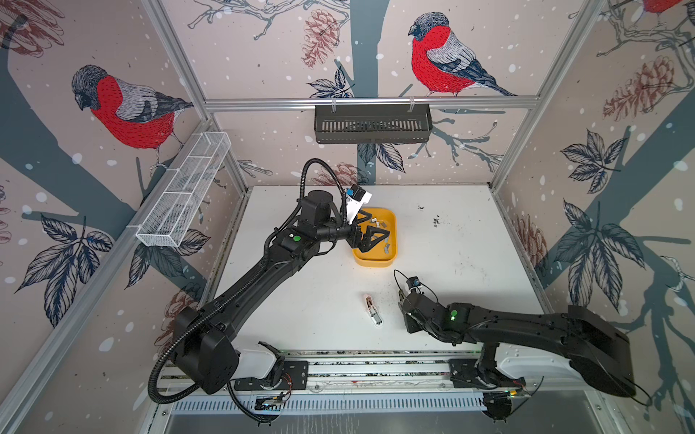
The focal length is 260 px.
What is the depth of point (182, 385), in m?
0.741
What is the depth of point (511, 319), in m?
0.528
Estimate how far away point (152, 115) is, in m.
0.747
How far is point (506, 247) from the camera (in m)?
1.029
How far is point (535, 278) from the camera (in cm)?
99.0
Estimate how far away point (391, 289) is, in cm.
91.8
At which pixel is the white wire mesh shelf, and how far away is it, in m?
(185, 183), 0.815 m
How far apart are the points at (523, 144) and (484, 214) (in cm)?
31.9
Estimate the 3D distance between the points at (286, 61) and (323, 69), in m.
0.124
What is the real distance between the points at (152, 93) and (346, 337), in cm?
91.3
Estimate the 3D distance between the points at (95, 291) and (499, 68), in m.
1.245
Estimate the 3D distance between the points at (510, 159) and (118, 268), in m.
1.359
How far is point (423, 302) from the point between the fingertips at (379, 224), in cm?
22.5
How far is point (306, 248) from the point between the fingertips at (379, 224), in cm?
23.8
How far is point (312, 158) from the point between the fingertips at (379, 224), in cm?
26.1
